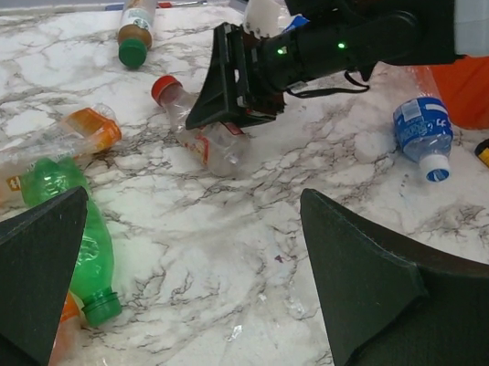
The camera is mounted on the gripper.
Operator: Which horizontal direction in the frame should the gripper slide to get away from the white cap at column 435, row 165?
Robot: left
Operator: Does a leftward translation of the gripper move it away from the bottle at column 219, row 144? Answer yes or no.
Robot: yes
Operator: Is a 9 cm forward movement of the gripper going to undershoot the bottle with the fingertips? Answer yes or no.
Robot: yes
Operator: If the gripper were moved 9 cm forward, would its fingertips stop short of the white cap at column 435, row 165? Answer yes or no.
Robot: yes
